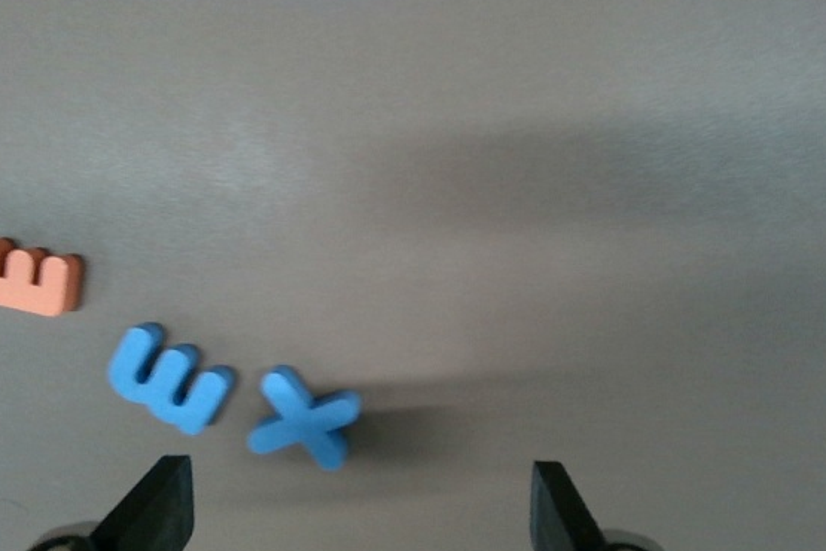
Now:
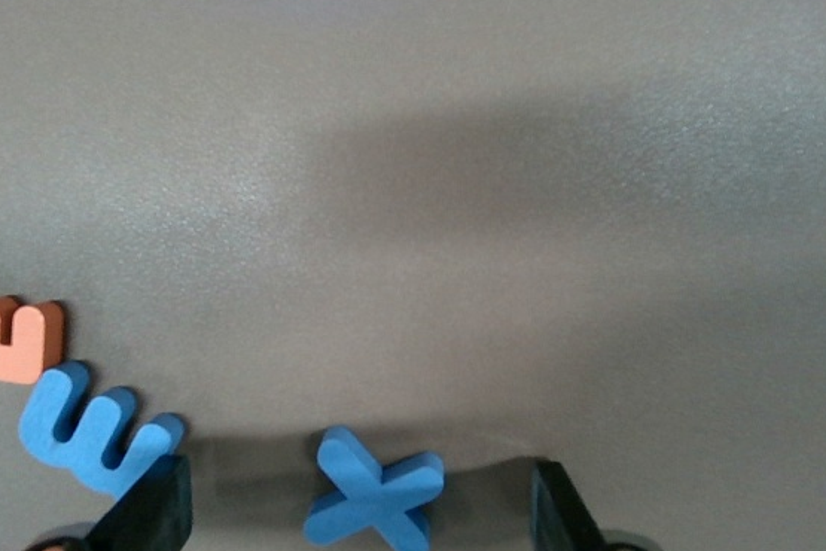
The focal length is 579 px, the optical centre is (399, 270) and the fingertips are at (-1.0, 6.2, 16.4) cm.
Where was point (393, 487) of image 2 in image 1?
[318, 413]
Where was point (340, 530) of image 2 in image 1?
[275, 443]
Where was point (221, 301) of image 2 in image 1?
[200, 262]
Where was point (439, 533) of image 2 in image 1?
[353, 452]
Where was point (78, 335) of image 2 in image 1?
[89, 281]
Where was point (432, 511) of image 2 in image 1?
[349, 433]
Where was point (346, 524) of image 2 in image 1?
[280, 439]
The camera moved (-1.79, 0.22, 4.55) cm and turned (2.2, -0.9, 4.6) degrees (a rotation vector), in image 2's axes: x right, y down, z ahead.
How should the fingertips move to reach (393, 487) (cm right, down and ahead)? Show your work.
Same point in image 1: (318, 413)
Lens distortion: small
Without the rotation = (318, 413) rotated by (-2.2, 0.9, -4.6) degrees = (339, 442)
Disparity in x = 339 - 393 = -54 px
Pixels from centre = 339 - 399 = -60 px
Depth = (focal length × move right - pixels from centre × move ahead) / disparity = (579 × (-1.79) - (-60) × 4.55) / (-54) = (-1036.41 - (-273)) / (-54) = -763.41 / (-54) = 14.1 cm
Right of the camera = (x - centre x) × depth / focal length = (393 - 399) × 14.1 / 579 = -0.1 cm
Down from the camera = (y - centre y) × depth / focal length = (487 - 270) × 14.1 / 579 = 5.3 cm
From the fingertips = (right, down, depth) - fingertips = (-0.1, 5.3, 14.1) - (-1.0, 6.2, 16.4) = (0.9, -0.9, -2.3) cm
Is that point where the fingertips would close? maybe
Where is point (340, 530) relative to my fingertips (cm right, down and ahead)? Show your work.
Same point in image 1: (275, 443)
Lens distortion: small
Without the rotation = (275, 443) rotated by (-2.2, 0.9, -4.6) degrees = (298, 476)
Disparity in y = 476 - 530 = -54 px
Pixels from centre = 476 - 270 = 206 px
Depth = (focal length × move down - pixels from centre × move ahead) / disparity = (579 × 0.22 - 206 × 4.55) / (-54) = (127.38 - 937.3) / (-54) = -809.92 / (-54) = 15.0 cm
Right of the camera = (x - centre x) × depth / focal length = (340 - 399) × 15.0 / 579 = -1.5 cm
Down from the camera = (y - centre y) × depth / focal length = (530 - 270) × 15.0 / 579 = 6.7 cm
From the fingertips = (right, down, depth) - fingertips = (-1.5, 6.7, 15.0) - (-1.0, 6.2, 16.4) = (-0.5, 0.5, -1.4) cm
Is that point where the fingertips would close? yes
